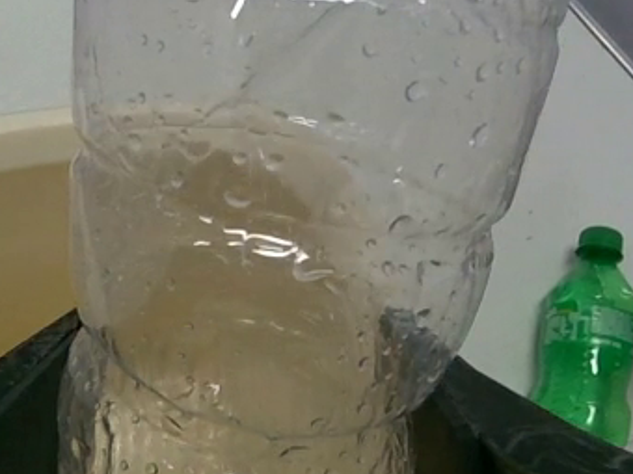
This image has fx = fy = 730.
1. 10 inches forward along the gripper axis — would that still leave it short of the green bottle?
Nope.
2. left or right of the gripper, the green bottle?
Right, as far as I can tell.
